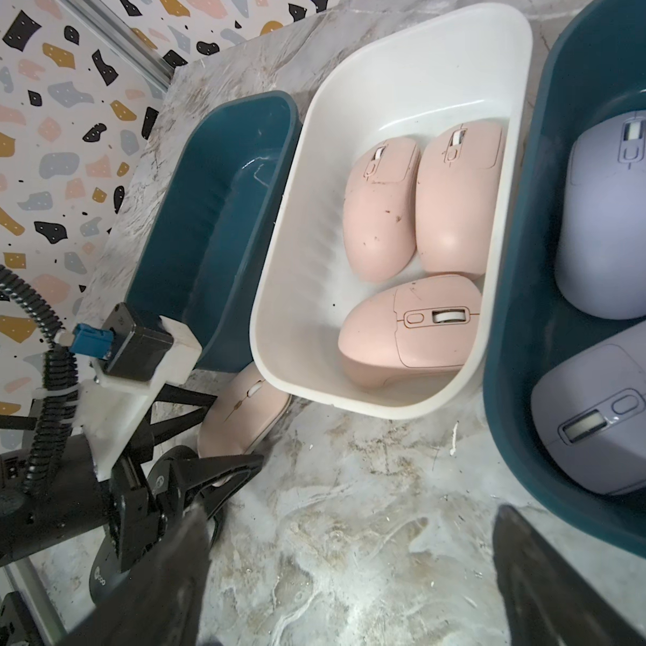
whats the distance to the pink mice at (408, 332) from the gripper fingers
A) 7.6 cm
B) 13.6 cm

B

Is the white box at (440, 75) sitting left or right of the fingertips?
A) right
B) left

A

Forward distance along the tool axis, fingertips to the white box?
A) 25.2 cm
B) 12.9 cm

A

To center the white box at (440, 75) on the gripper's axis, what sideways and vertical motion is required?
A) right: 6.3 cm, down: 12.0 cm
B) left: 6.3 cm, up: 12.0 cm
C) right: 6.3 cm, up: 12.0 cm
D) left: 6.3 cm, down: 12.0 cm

C

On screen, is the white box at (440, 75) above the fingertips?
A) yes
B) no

A

